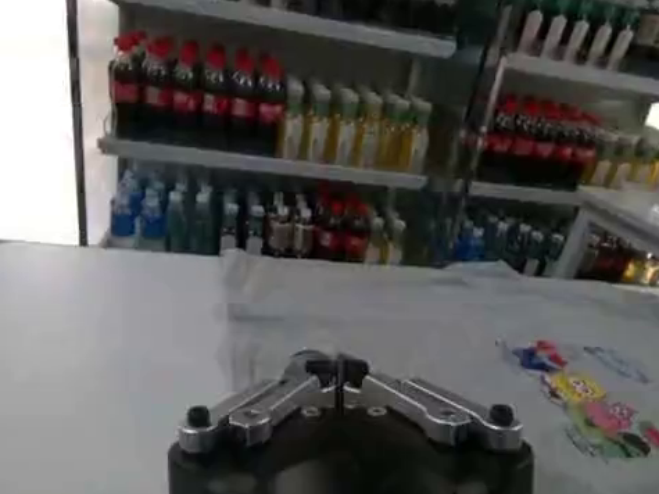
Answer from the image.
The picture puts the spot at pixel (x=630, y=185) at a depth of 1.206 m.
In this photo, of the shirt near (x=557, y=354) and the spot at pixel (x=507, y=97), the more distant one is the spot at pixel (x=507, y=97).
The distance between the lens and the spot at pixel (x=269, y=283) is 0.484 m.
